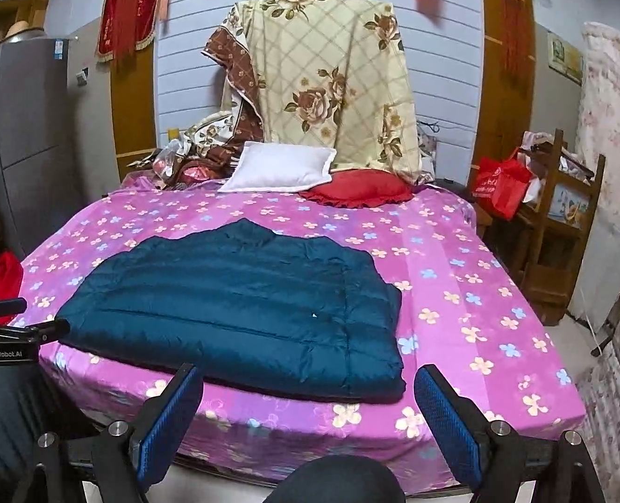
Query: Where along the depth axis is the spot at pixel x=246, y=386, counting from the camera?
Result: 32.3 centimetres
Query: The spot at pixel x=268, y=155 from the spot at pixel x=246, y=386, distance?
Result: 100.7 centimetres
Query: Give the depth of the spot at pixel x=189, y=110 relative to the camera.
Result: 134.3 centimetres
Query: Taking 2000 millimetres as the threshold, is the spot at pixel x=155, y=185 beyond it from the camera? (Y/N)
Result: N
